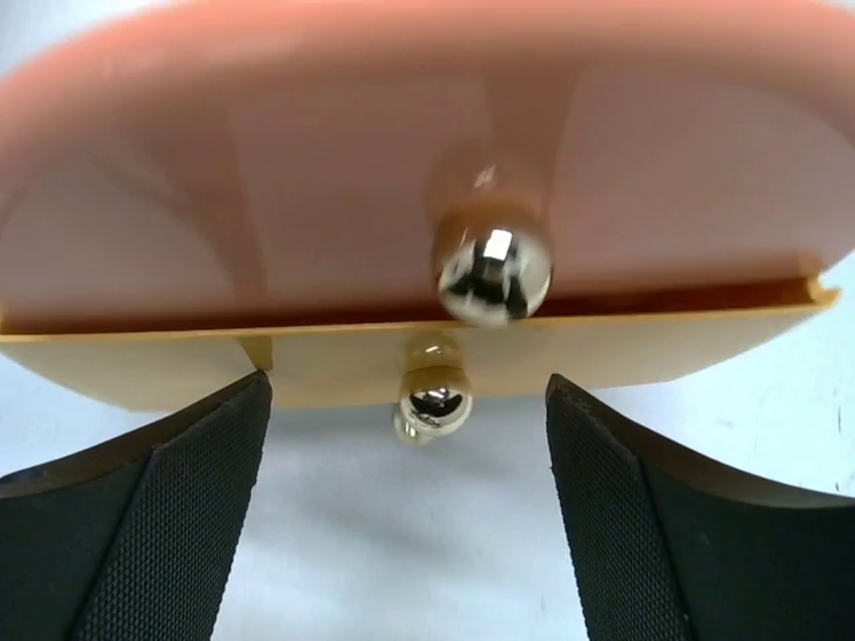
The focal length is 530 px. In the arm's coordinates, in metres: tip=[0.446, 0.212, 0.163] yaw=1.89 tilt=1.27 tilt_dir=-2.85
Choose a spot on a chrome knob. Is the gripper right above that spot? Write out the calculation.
Chrome knob: at (434, 401)
Going straight down, the gripper lands at: (404, 393)
Gap right in the image ≈ 0.009 m
Gap up in the image ≈ -0.003 m
Image right, in the arm's axes = (cos(yaw), sin(yaw)) = (cos(1.89), sin(1.89)) = (-0.314, 0.949)
Image up, in the arm's axes = (-sin(yaw), cos(yaw)) = (-0.949, -0.314)
Move = gap right × image right + gap up × image up = 0.009 × (-0.314, 0.949) + (-0.003) × (-0.949, -0.314) = (0.000, 0.009) m
Target = tip + move = (0.446, 0.212) + (0.000, 0.009) = (0.446, 0.221) m
Distance to move = √(0.000² + 0.009²) = 0.009 m
Lined up (within 0.02 m)? 0.009 < 0.02, so yes
